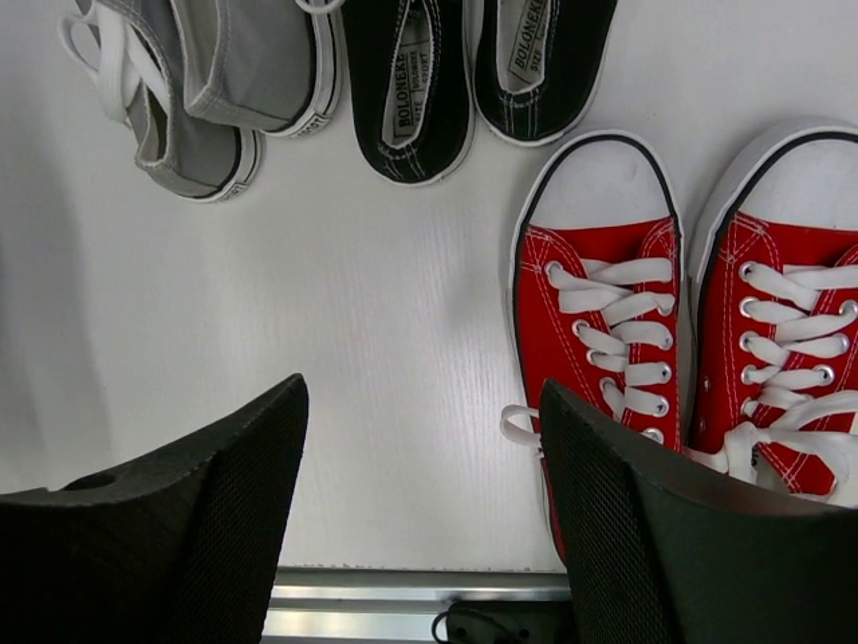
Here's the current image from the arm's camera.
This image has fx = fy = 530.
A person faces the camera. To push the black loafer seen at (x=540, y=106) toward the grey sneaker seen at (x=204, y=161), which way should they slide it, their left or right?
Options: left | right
right
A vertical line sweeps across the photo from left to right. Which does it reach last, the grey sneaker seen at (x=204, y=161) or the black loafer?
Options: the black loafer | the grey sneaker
the black loafer
